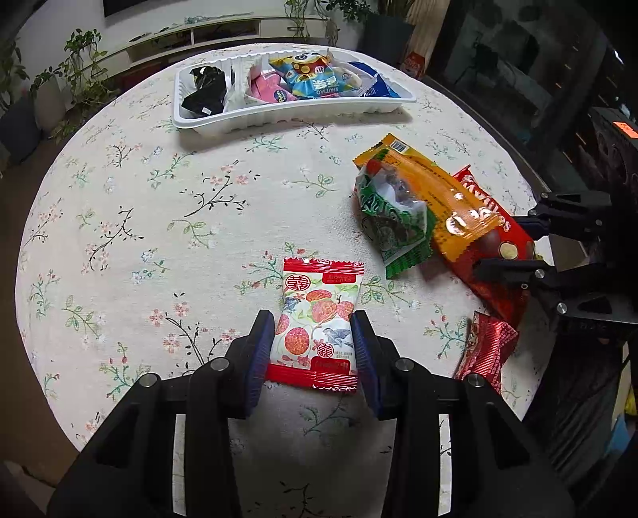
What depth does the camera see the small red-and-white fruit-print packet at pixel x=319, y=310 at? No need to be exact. 12 centimeters.
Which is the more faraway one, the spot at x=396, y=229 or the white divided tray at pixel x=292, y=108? The white divided tray at pixel x=292, y=108.
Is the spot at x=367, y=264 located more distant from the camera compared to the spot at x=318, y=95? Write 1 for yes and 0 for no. 0
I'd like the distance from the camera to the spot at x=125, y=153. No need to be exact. 19 centimeters.
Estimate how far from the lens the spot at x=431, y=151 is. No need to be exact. 24 centimeters.
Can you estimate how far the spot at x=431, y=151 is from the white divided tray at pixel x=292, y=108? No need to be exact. 16 centimeters.
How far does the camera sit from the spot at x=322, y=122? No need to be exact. 24 centimeters.
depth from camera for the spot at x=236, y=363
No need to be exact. 8 centimeters.
